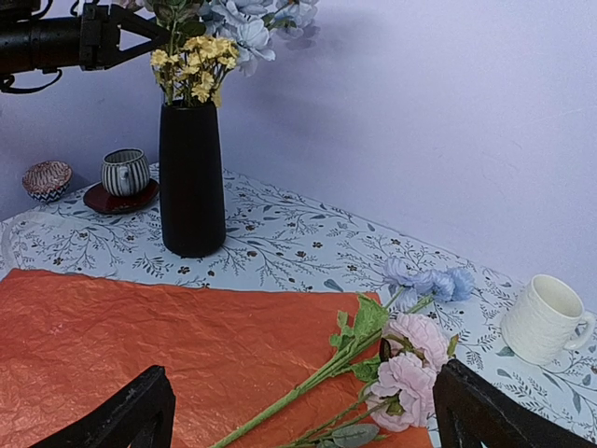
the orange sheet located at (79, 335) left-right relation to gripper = Left
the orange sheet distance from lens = 11.1 in
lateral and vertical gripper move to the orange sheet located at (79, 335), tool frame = Left by 9.8 in / down by 5.8 in
